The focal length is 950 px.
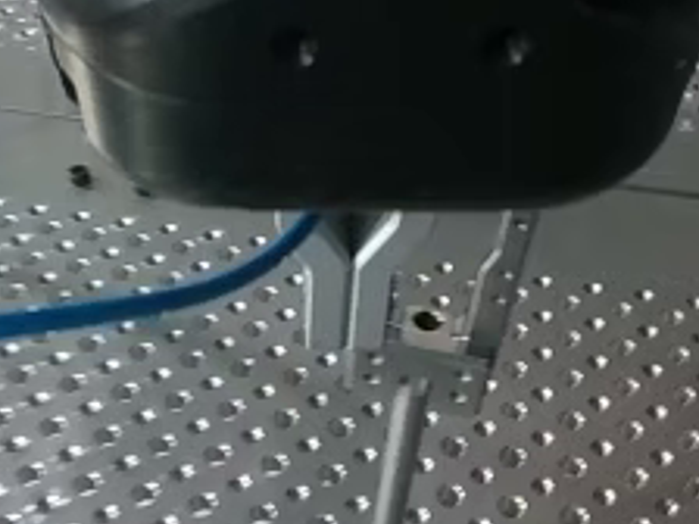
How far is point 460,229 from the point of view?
0.418 m

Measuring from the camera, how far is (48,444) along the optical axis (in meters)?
0.322

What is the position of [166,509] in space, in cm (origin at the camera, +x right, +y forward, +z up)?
(-6.0, 30.7, -8.1)

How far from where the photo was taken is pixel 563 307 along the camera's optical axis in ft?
1.283

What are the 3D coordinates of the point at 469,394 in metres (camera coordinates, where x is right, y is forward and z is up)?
(0.026, 0.210, -0.029)

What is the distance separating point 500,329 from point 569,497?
14.4 centimetres

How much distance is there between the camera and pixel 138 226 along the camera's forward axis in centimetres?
40.8

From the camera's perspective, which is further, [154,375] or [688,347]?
[688,347]

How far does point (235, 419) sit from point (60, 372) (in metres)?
0.069

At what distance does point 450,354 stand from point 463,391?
0.012 metres

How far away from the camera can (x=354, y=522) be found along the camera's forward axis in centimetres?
30.9

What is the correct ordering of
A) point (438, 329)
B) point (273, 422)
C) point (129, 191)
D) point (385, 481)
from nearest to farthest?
1. point (438, 329)
2. point (385, 481)
3. point (273, 422)
4. point (129, 191)

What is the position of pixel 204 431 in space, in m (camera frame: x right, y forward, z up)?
(-0.051, 0.331, -0.060)

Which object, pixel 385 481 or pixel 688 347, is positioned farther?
pixel 688 347

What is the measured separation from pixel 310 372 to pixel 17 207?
159mm

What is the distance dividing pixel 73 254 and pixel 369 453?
15.4 centimetres

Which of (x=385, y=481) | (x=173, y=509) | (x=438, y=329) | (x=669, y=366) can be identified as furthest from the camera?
(x=669, y=366)

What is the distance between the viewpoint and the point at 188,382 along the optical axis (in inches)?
13.62

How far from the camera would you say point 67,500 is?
1.008 feet

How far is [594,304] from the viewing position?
1.281 ft

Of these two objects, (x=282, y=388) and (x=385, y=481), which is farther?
(x=282, y=388)

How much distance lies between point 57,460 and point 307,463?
86mm

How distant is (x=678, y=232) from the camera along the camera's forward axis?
0.426m
